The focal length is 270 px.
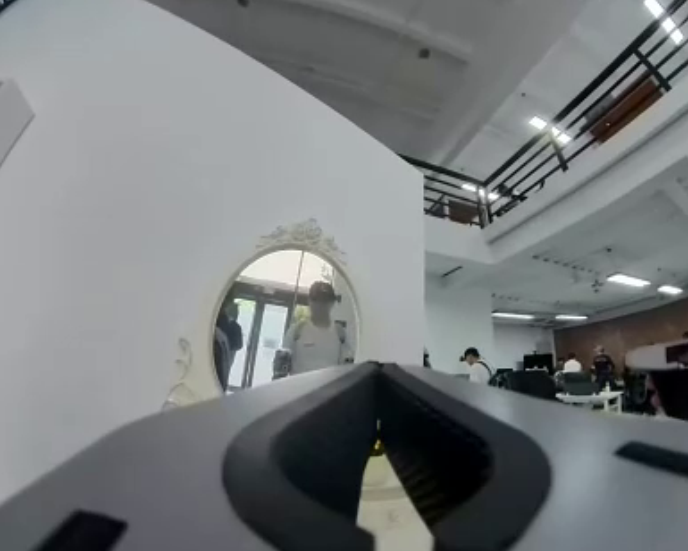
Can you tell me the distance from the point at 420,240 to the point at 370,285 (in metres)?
0.31

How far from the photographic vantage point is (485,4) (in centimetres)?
240.9

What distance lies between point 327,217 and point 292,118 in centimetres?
51.4

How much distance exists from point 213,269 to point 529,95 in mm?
5655

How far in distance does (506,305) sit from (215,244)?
560.8 centimetres

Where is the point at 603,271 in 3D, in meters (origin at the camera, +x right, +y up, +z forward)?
(4.173, -0.076, 3.277)

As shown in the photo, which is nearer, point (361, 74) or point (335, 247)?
point (335, 247)

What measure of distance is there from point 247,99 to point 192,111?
0.25 m

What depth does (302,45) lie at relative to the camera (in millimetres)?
3563

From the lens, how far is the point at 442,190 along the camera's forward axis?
3271 mm

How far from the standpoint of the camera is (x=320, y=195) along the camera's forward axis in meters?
1.00

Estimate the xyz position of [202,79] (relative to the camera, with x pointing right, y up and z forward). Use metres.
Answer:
(-0.696, 0.893, 1.012)

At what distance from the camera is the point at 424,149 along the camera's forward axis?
5.29m

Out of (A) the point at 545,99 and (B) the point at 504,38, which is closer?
(B) the point at 504,38

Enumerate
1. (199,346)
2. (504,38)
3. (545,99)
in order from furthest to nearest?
(545,99) → (504,38) → (199,346)

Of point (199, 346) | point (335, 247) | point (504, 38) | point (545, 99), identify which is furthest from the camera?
point (545, 99)

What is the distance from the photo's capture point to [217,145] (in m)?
0.94

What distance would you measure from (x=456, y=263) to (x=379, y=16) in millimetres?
3868

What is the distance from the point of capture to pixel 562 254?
3.03 meters

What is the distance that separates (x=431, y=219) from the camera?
2906 millimetres

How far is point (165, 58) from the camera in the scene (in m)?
0.99

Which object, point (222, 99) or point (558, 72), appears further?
point (558, 72)

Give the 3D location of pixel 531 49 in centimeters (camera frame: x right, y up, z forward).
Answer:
(269.0, 323.0, 252.0)
